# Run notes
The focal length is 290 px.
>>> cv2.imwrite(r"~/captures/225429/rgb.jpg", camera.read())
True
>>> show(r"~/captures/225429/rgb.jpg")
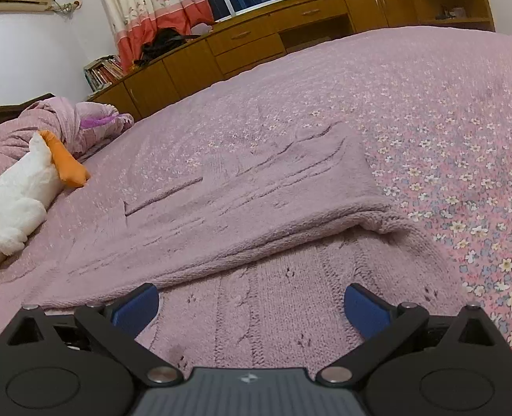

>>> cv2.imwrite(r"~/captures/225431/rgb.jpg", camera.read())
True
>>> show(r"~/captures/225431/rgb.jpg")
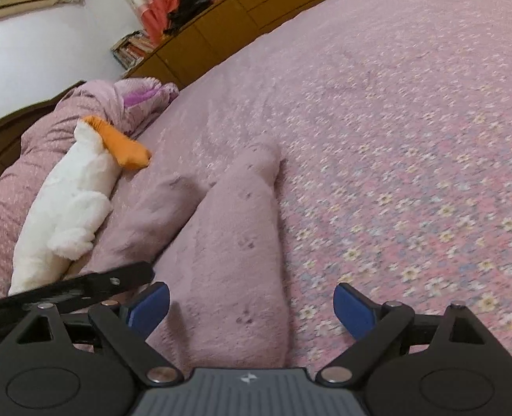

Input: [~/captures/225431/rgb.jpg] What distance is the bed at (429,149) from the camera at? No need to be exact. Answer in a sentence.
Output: Its depth is about 21 centimeters.
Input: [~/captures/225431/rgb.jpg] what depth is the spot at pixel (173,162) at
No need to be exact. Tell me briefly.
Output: 59 centimeters from the camera.
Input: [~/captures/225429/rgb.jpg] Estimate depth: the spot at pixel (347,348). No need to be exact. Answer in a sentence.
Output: It's 11 centimeters away.
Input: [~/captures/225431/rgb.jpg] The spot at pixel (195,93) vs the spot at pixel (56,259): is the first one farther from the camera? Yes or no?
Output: Yes.
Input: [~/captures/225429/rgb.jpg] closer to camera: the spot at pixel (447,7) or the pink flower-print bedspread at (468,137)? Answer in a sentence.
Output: Pretty sure it's the pink flower-print bedspread at (468,137).
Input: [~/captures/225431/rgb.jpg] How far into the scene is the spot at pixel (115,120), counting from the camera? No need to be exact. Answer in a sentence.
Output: The depth is 108 centimeters.
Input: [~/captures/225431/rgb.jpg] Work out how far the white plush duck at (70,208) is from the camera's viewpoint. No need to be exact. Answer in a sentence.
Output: Its depth is about 57 centimeters.
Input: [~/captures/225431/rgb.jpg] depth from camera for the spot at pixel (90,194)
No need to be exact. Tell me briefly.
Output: 61 centimeters, roughly.
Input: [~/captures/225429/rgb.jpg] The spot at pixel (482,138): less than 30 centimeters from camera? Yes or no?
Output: Yes.
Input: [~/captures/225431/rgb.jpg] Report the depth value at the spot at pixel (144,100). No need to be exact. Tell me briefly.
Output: Roughly 126 centimeters.
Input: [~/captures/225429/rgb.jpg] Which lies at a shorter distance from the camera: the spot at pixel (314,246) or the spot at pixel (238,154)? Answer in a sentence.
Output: It looks like the spot at pixel (314,246) is nearer.
